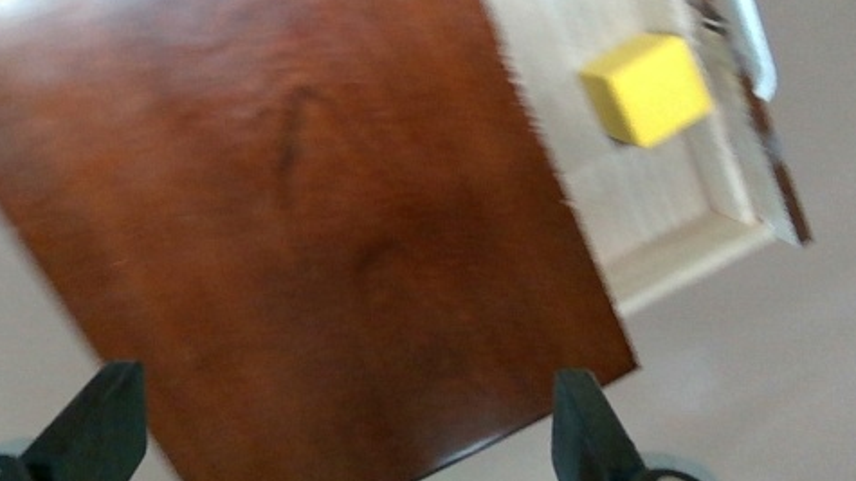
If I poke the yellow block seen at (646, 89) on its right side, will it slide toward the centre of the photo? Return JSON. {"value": "yes"}
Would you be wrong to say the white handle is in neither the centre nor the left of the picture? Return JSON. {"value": "no"}
